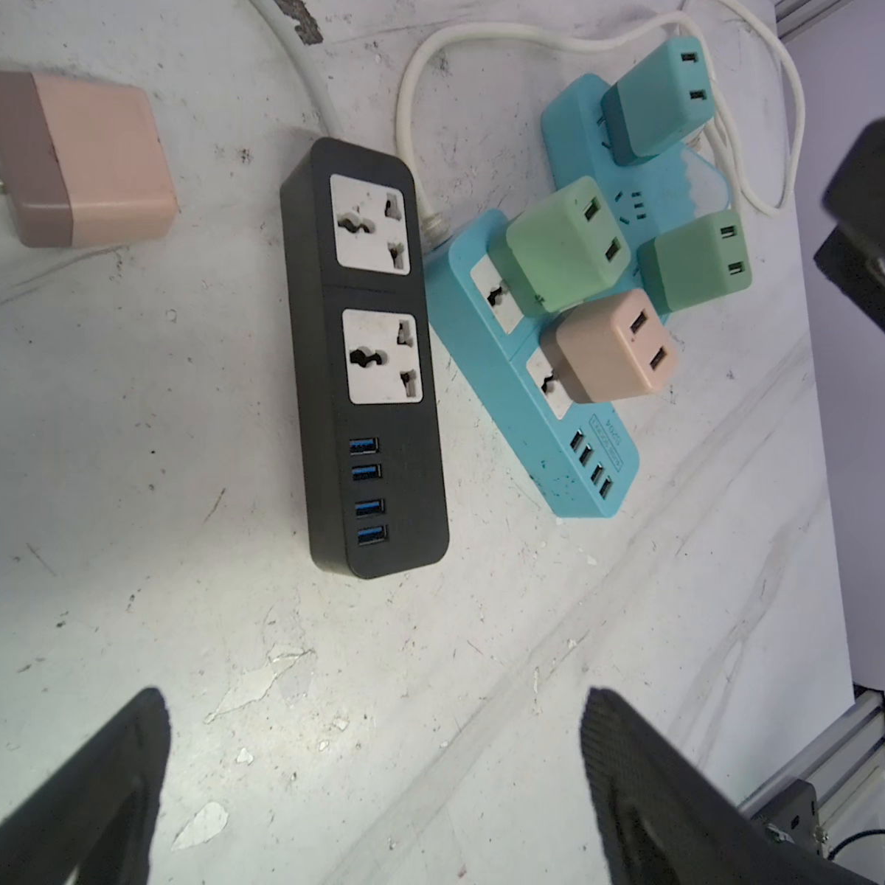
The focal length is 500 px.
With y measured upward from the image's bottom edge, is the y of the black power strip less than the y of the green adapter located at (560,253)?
yes

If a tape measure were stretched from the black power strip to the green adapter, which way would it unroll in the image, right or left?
right

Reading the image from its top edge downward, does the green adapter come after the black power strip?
no

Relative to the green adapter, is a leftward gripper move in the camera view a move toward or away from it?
away from

